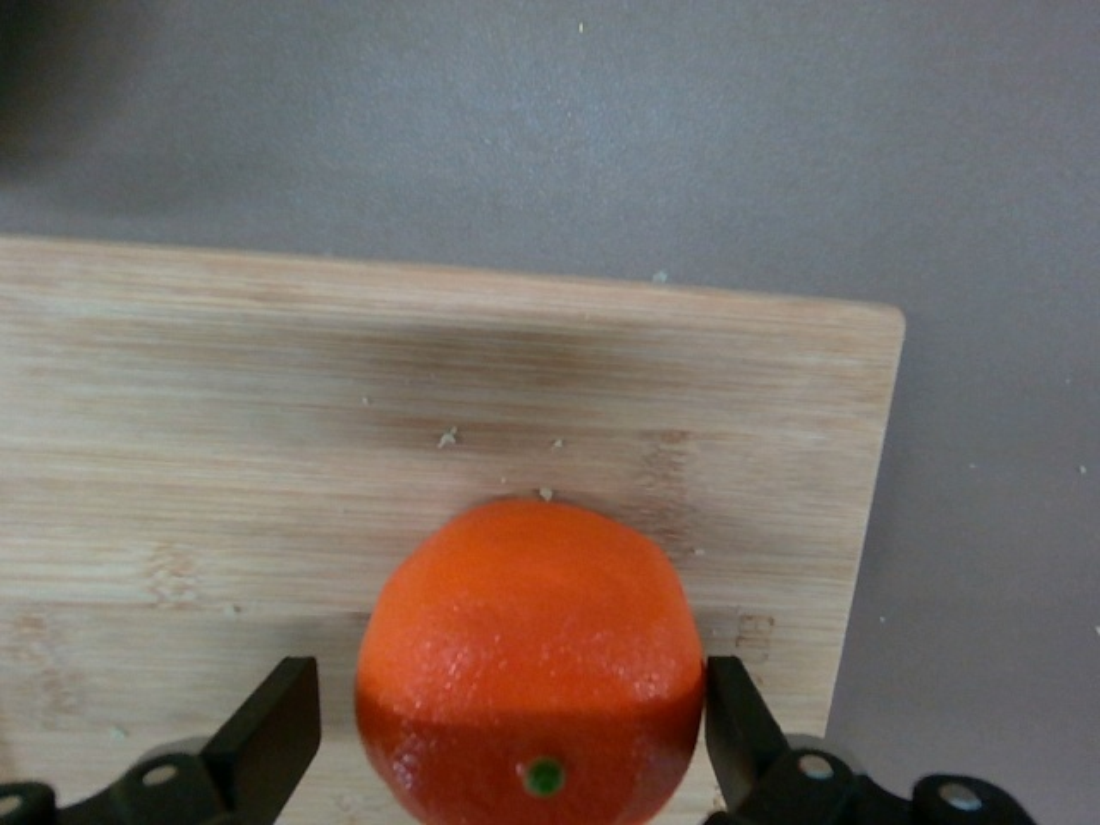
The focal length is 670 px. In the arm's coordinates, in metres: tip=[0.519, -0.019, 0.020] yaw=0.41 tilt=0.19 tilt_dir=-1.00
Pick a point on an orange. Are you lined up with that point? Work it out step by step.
Orange: at (530, 664)
Going straight down, the gripper lands at: (515, 637)
Gap right in the image ≈ 0.006 m
Gap up in the image ≈ 0.029 m (as if seen from straight overhead; perspective puts the point's pixel below the landing spot)
Image right, in the arm's axes = (cos(yaw), sin(yaw)) = (cos(0.41), sin(0.41)) = (0.917, 0.399)
Image up, in the arm's axes = (-sin(yaw), cos(yaw)) = (-0.399, 0.917)
Move = gap right × image right + gap up × image up = 0.006 × (0.917, 0.399) + 0.029 × (-0.399, 0.917) = (-0.006, 0.029) m
New position = tip + move = (0.519, -0.019) + (-0.006, 0.029) = (0.513, 0.010) m
Distance to move = √((-0.006)² + 0.029²) = 0.030 m
Lined up (within 0.02 m)? 0.030 ≥ 0.02, so no
